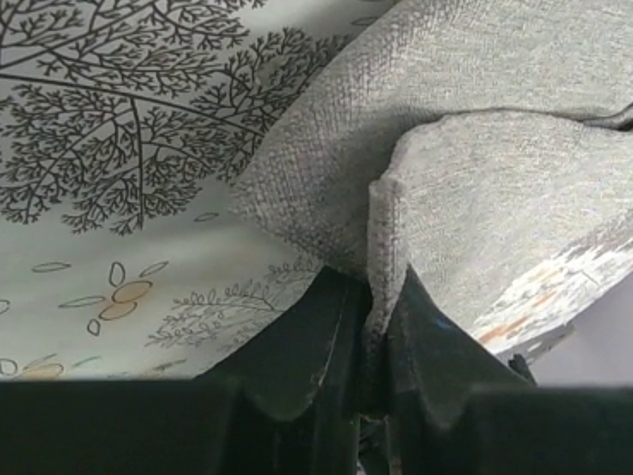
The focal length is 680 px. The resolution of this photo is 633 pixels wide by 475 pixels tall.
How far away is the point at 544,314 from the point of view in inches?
21.85

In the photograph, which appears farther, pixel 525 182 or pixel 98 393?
pixel 525 182

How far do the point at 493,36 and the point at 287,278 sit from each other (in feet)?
0.332

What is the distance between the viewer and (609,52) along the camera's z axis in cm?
17.3

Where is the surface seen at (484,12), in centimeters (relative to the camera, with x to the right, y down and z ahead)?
(3.2, -4.3, 12.4)

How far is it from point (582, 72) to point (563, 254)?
239 mm

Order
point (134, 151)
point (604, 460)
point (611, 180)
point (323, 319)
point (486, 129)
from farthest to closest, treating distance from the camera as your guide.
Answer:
point (611, 180) > point (486, 129) > point (134, 151) > point (323, 319) > point (604, 460)

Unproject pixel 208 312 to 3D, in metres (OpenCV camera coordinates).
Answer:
(-0.030, 0.021, 0.198)

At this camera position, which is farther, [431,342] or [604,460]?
[431,342]

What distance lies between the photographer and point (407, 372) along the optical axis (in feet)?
0.264

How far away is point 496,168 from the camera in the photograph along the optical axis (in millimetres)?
184

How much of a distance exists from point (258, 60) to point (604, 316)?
683 millimetres

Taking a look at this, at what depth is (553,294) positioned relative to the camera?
0.491 metres

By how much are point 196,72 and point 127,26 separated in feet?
0.055

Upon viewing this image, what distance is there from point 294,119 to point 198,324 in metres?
0.095

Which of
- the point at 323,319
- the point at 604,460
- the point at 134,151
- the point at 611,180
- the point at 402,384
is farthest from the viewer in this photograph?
the point at 611,180

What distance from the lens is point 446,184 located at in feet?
0.557

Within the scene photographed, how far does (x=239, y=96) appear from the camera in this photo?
0.403 feet

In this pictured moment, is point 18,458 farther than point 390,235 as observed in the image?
No

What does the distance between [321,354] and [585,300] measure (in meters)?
0.606

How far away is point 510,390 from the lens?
33 mm

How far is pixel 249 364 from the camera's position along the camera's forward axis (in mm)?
85

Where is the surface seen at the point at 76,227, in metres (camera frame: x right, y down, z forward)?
(-0.045, -0.002, 0.132)
